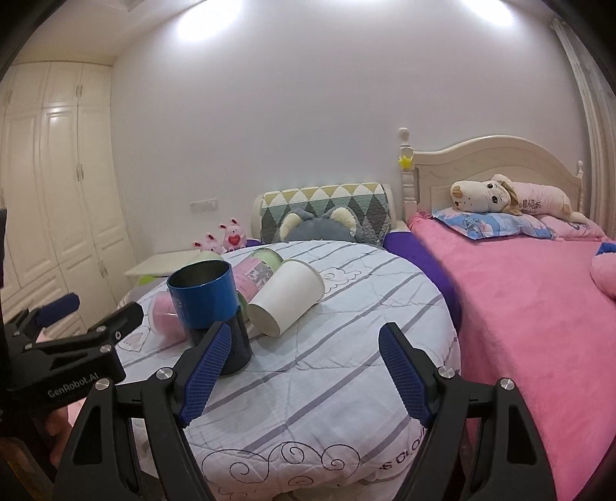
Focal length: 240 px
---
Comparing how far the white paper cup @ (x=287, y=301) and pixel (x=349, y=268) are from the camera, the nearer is the white paper cup @ (x=287, y=301).
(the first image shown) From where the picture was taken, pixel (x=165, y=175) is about 1.419 m away.
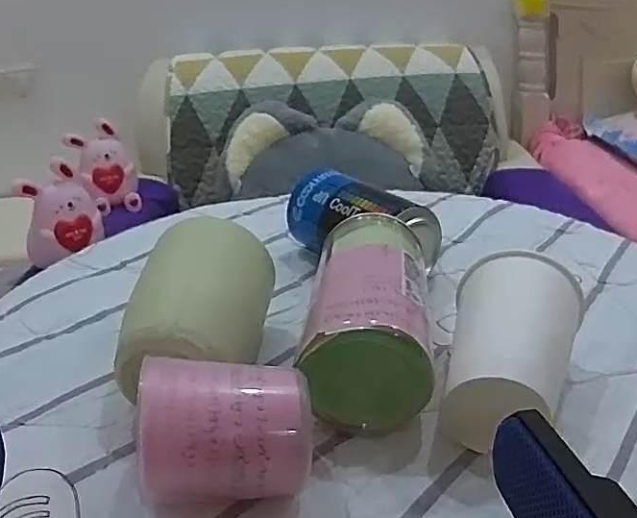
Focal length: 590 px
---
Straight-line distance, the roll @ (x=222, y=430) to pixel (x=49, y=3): 1.307 m.
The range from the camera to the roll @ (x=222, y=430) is 0.216 m.
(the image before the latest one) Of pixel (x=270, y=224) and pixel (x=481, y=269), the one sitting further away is pixel (x=270, y=224).
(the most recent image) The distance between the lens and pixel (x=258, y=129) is 1.051 m.
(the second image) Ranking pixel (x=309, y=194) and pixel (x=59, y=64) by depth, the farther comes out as pixel (x=59, y=64).
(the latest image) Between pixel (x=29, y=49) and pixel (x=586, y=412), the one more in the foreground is pixel (x=586, y=412).
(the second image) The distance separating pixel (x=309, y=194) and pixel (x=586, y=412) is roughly 0.253 m.
